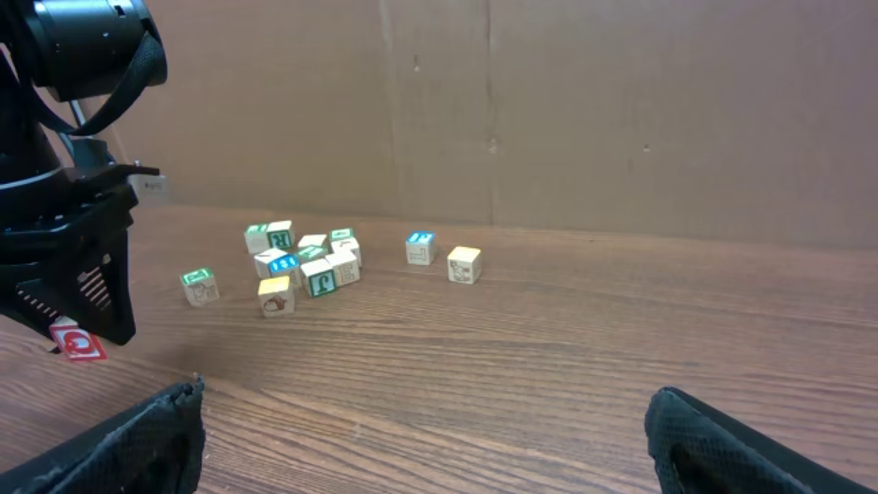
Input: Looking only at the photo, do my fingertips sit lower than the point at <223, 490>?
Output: No.
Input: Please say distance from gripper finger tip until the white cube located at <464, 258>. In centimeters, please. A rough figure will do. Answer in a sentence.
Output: Measured at the fingertips, my distance to the white cube located at <464, 258> is 40 cm.
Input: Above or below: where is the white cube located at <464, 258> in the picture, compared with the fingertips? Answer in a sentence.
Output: In the picture, the white cube located at <464, 258> is above the fingertips.
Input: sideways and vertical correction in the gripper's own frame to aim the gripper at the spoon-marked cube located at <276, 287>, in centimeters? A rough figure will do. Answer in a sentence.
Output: Aligning the claw with the spoon-marked cube located at <276, 287> in gripper coordinates takes 17 cm to the left and 16 cm down.
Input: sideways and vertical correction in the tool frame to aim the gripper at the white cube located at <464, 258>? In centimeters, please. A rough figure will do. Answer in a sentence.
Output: In the gripper's own frame, pointing the fingers straight at the white cube located at <464, 258> calls for a shift of 3 cm to the right and 15 cm down.
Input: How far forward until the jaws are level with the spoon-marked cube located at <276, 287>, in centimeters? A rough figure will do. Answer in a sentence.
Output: Depth-wise, along the approach, the spoon-marked cube located at <276, 287> lies in front of the fingers by 33 cm.
